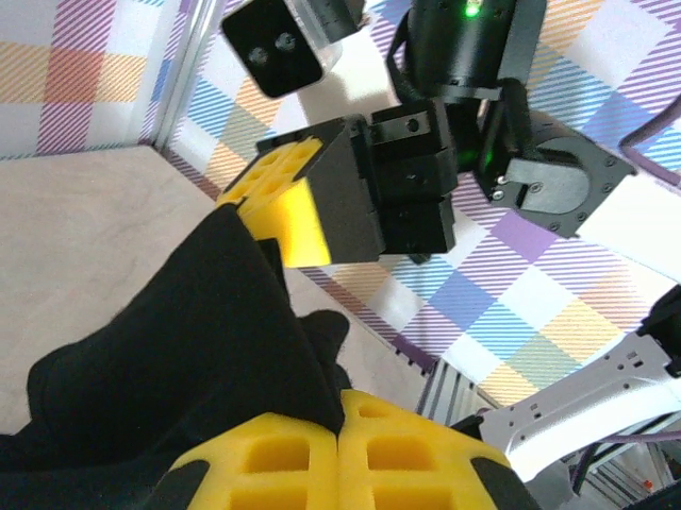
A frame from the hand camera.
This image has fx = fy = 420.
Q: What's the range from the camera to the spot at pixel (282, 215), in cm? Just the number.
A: 14.7
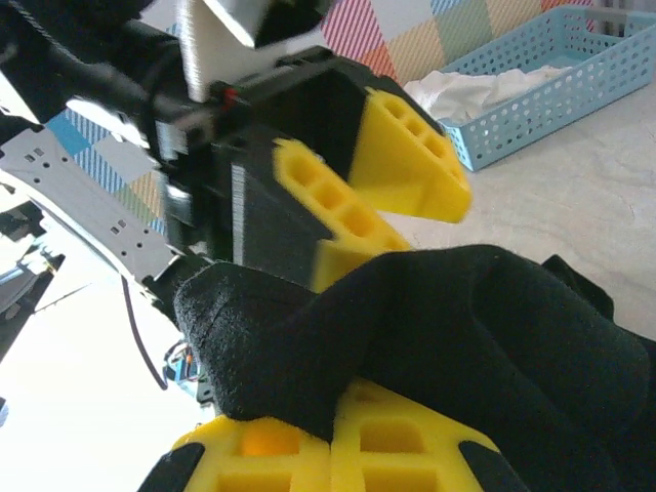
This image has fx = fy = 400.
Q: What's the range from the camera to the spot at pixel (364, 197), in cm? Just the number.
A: 19.6
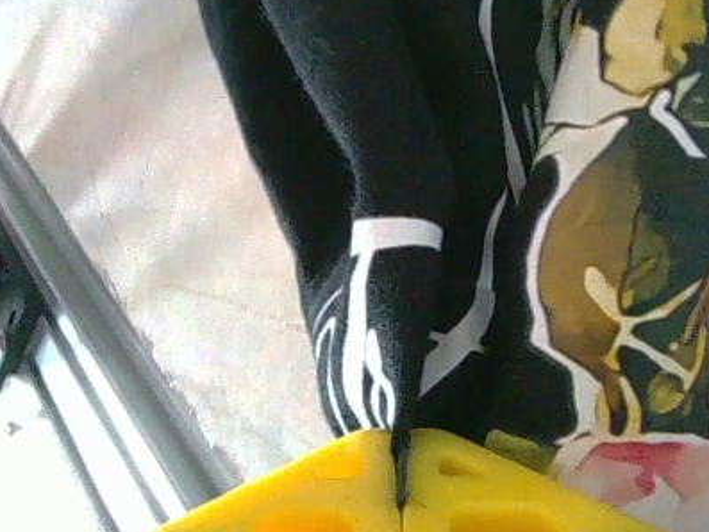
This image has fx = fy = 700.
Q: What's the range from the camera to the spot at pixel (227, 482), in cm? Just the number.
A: 27.6
